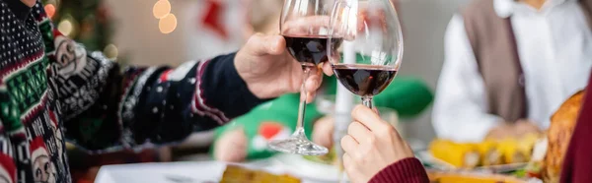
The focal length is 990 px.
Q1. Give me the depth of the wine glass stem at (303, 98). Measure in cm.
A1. 126.5 cm

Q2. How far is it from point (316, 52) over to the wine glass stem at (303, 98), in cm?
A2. 7.5 cm

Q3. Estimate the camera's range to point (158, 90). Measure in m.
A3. 1.344 m

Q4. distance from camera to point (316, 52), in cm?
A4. 121.9 cm

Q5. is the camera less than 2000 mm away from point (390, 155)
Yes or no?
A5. yes

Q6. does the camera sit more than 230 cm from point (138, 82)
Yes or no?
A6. no

